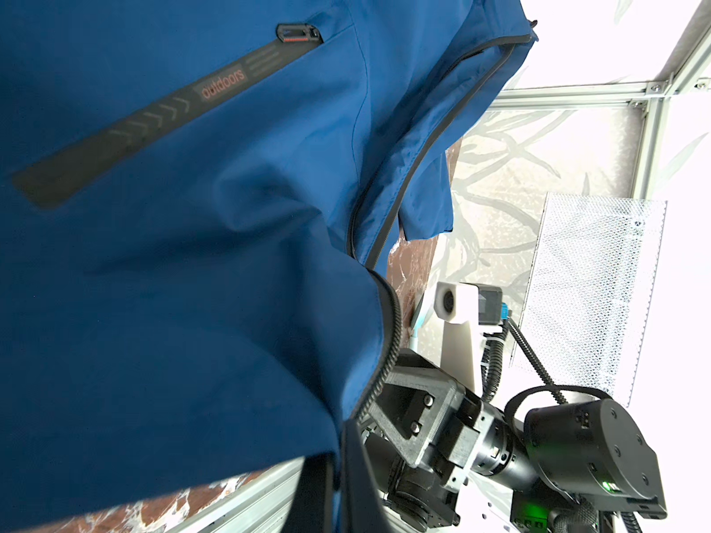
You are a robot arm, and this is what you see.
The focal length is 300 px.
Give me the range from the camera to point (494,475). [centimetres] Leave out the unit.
24.1
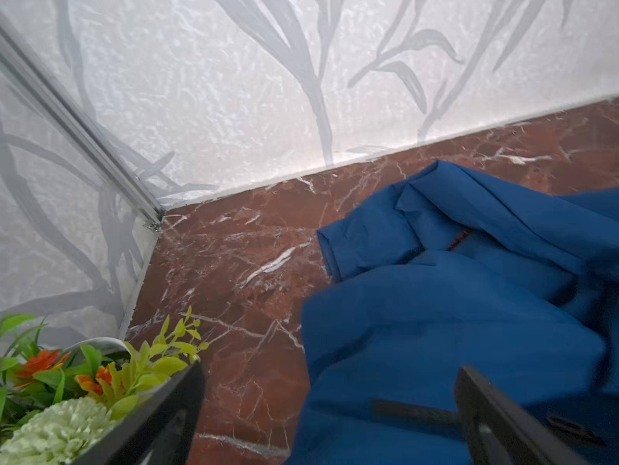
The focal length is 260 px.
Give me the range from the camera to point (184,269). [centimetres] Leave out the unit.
44.6
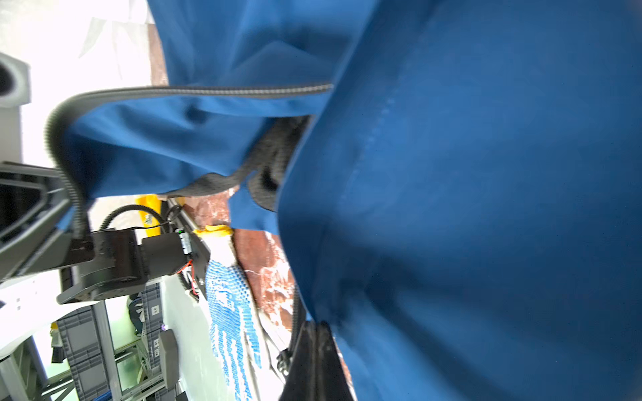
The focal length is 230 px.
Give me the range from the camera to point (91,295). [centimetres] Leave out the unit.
27.4
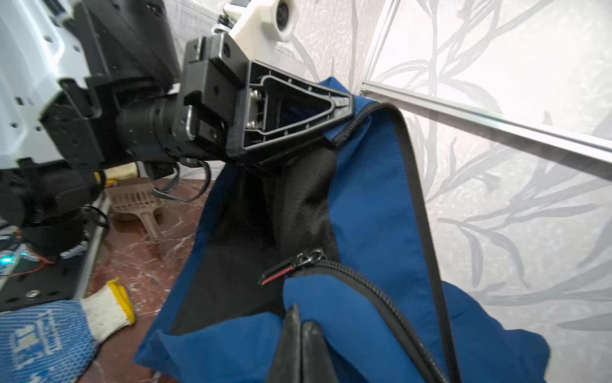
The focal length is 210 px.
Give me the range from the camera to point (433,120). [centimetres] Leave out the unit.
61.8
